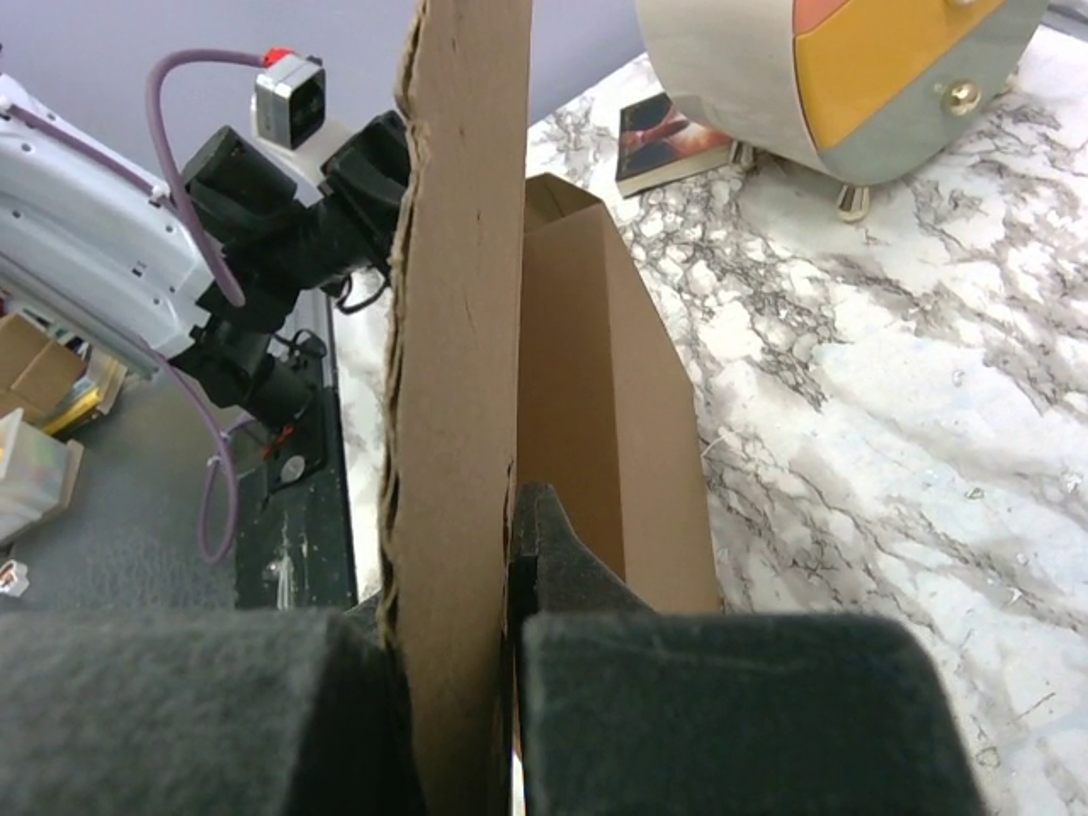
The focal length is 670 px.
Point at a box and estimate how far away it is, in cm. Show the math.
Location: (39, 369)
Endpoints: (42, 332), (42, 417)
Size in pixels = 417 - 332 = 85 px
Actual size: about 11.1 cm
Distance from the camera = focal length * actual size / size in pixels = 670 * 11.1 / 85 = 87.5 cm
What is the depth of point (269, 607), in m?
0.57
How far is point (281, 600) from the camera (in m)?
0.57
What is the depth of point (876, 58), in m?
0.41
